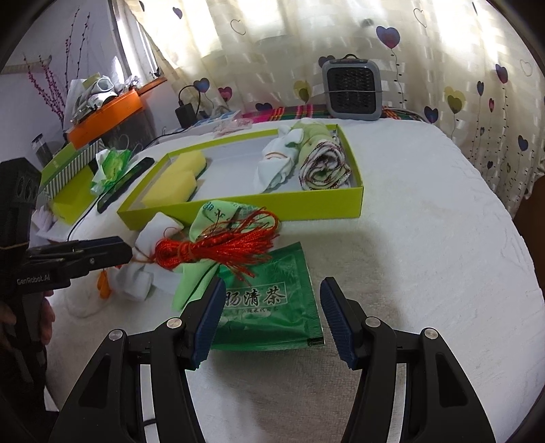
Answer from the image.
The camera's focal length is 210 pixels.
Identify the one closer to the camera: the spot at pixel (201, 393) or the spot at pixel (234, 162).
spot at pixel (201, 393)
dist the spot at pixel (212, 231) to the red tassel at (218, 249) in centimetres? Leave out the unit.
1.9
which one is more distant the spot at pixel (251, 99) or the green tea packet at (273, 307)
spot at pixel (251, 99)
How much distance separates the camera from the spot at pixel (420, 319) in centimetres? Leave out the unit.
10.3
